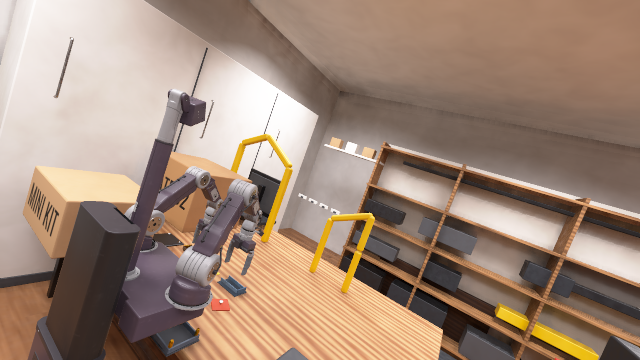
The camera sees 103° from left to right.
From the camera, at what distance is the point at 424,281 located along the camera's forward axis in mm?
3523

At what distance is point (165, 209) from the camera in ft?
3.500

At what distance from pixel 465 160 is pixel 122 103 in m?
4.588

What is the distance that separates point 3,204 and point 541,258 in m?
4.933

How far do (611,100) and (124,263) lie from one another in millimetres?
4060

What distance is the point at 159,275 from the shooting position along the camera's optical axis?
897 millimetres

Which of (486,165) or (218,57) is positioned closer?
(218,57)

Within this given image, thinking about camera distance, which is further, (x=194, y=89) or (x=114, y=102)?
(x=194, y=89)

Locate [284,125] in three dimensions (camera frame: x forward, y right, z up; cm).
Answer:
(378.4, -51.9, 79.6)

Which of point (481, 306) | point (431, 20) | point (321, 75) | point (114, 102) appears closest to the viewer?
point (114, 102)

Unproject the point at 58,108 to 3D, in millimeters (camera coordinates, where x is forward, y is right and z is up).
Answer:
(1812, -1829, 500)

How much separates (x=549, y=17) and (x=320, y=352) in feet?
8.866

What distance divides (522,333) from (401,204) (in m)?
1.946

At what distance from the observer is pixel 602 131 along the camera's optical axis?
3.266 m

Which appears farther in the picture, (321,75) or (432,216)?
(321,75)

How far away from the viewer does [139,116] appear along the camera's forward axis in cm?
223.3

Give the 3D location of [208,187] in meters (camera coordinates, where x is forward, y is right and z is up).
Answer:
(1.293, -0.557, -0.037)

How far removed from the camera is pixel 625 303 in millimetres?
2553

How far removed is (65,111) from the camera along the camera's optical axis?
6.056ft

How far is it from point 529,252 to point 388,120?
3.019 m

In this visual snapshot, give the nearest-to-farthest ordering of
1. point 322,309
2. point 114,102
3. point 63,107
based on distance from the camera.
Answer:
point 322,309
point 63,107
point 114,102

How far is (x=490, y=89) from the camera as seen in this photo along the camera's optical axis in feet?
10.598

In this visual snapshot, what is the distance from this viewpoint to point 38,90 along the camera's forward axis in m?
1.707
